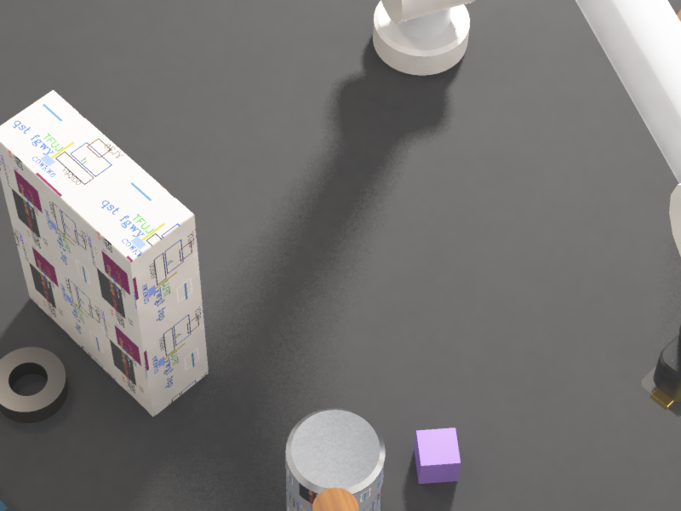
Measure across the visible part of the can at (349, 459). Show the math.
Real span: about 7.2 cm
Edge pixels: (286, 459), (384, 459)
Apparent span = 384 - 286 = 98 px
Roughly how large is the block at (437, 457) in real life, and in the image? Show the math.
Real span: about 4.2 cm
Edge pixels: (435, 430), (439, 481)
Apparent span = sqrt((439 - 435)^2 + (481 - 430)^2) = 51 px
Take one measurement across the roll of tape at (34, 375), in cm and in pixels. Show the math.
Real span: about 6.3 cm
Edge pixels: (34, 347), (34, 422)
Apparent span = 422 - 347 = 75 px
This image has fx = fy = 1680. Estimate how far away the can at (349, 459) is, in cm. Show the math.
Distance = focal length * real span / apparent span = 1680 * 7.2 / 98 = 123.4 cm
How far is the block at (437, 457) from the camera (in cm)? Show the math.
Distance = focal length * real span / apparent span = 1680 * 4.2 / 51 = 138.4 cm
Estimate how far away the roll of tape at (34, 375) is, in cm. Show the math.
Distance = focal length * real span / apparent span = 1680 * 6.3 / 75 = 141.1 cm
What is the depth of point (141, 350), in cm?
129.3
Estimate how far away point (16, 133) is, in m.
1.25
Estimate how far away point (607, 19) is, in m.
1.13
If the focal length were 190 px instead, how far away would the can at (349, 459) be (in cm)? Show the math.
Distance = focal length * real span / apparent span = 190 * 7.2 / 98 = 14.0 cm
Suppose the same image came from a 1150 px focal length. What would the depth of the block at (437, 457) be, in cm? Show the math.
Distance = focal length * real span / apparent span = 1150 * 4.2 / 51 = 94.7 cm
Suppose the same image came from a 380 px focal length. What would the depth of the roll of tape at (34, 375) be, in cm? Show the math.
Distance = focal length * real span / apparent span = 380 * 6.3 / 75 = 31.9 cm
